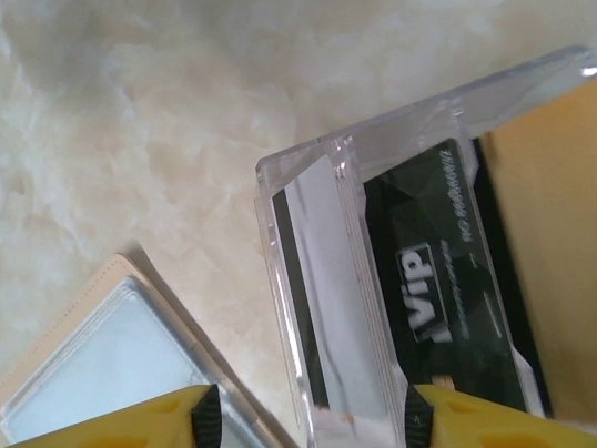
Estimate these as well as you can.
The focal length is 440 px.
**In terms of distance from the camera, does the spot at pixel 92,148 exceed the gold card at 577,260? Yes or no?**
Yes

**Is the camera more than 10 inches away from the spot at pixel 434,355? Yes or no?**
No

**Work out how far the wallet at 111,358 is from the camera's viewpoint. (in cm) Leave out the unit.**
20.4

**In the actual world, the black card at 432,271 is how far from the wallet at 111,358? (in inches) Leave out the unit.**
6.1

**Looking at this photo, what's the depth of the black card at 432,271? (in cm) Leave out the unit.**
13.3

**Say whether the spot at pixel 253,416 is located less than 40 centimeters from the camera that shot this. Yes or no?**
Yes

